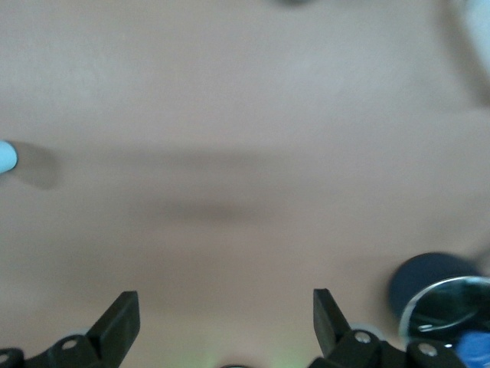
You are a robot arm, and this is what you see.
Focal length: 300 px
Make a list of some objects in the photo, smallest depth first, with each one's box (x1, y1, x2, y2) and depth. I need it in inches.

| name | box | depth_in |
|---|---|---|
| dark blue round object | [388, 252, 481, 320] | 18.4 |
| light blue object | [0, 140, 18, 174] | 20.5 |

